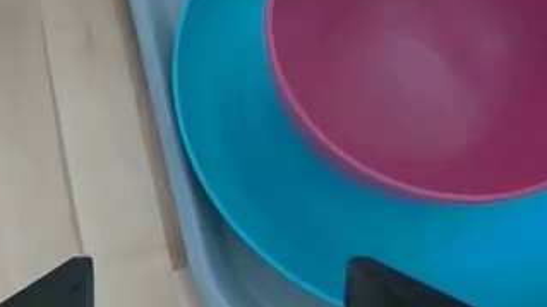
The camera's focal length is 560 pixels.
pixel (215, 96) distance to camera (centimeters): 30.3
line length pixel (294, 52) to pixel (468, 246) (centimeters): 13.3
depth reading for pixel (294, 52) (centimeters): 28.0
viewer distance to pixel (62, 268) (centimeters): 9.4
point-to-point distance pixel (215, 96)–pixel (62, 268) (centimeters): 21.5
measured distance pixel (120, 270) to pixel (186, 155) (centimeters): 6.9
